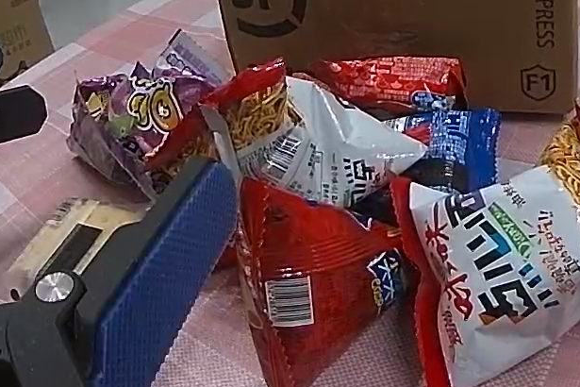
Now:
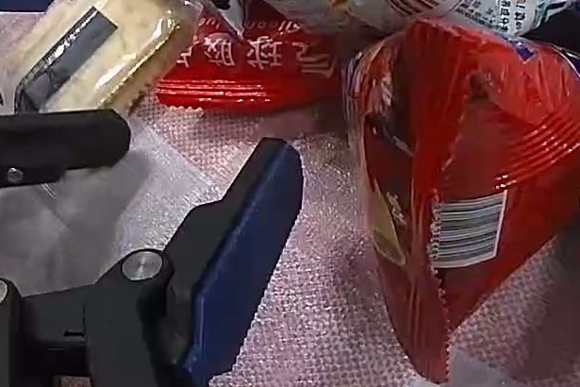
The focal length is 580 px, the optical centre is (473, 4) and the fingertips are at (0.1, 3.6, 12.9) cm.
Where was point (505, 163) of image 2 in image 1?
[309, 257]
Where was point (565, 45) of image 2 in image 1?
[357, 210]
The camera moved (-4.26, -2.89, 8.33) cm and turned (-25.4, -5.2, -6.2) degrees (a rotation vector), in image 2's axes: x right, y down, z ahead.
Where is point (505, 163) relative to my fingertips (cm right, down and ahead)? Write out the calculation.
Match in image 1: (309, 257)
Lens distortion: too large to triangulate
Estimated depth ≈ 8.8 cm
Right of the camera = (x - centre x) * depth / focal length = (505 - 473) * 8.8 / 580 = 0.5 cm
Down from the camera = (y - centre y) * depth / focal length = (163 - 4) * 8.8 / 580 = 2.4 cm
From the fingertips = (right, down, depth) - fingertips = (0.5, 2.4, 8.8) - (0.1, 3.6, 12.9) = (0.4, -1.2, -4.1) cm
Between the fingers? no
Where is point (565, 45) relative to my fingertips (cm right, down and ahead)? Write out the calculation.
Match in image 1: (357, 210)
Lens distortion: too large to triangulate
Estimated depth ≈ 12.5 cm
Right of the camera = (x - centre x) * depth / focal length = (565 - 473) * 12.5 / 580 = 2.0 cm
Down from the camera = (y - centre y) * depth / focal length = (45 - 4) * 12.5 / 580 = 0.9 cm
From the fingertips = (right, down, depth) - fingertips = (2.0, 0.9, 12.5) - (0.1, 3.6, 12.9) = (1.9, -2.7, -0.4) cm
Between the fingers? no
